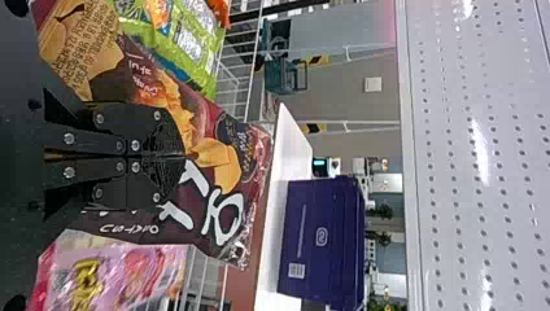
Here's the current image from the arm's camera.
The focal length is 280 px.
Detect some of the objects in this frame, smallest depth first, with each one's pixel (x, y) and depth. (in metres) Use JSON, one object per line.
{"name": "pink snack bag", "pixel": [116, 276], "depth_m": 0.281}
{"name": "white perforated metal panel", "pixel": [475, 74], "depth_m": 0.380}
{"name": "green snack bag", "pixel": [184, 38], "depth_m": 0.418}
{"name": "dark blue box", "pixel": [323, 235], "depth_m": 1.185}
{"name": "teal chair", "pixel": [280, 74], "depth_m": 1.895}
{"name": "green potted plant", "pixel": [384, 239], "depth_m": 12.449}

